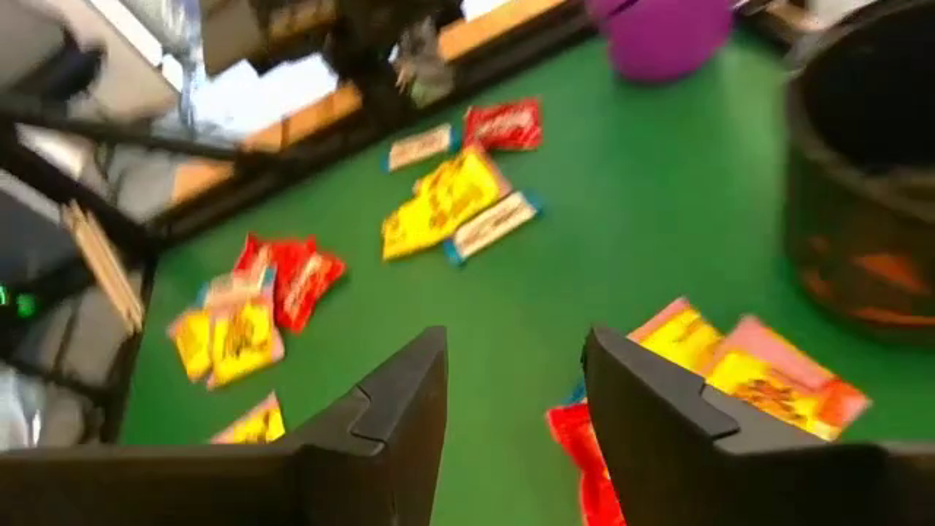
> A hand reaching in from which edge of the photo is less likely to knock the black bucket at (x=862, y=82), right or left?
1: right 2: left
2
> Which way should the gripper drift, right or left, to steer clear of the black bucket at (x=862, y=82)?
1: right 2: left
2
